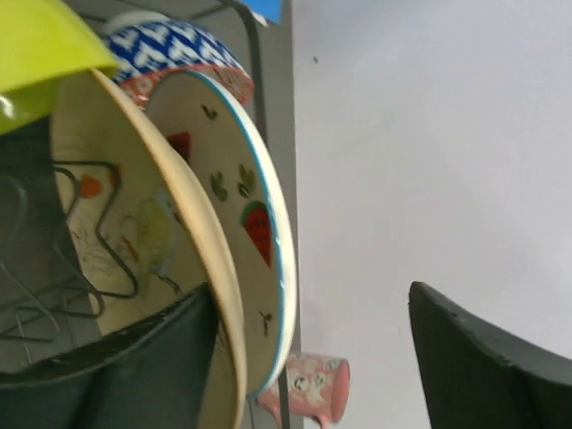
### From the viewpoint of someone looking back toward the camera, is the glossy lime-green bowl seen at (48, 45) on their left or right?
right

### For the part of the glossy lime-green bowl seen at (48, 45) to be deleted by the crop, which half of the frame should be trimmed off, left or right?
left

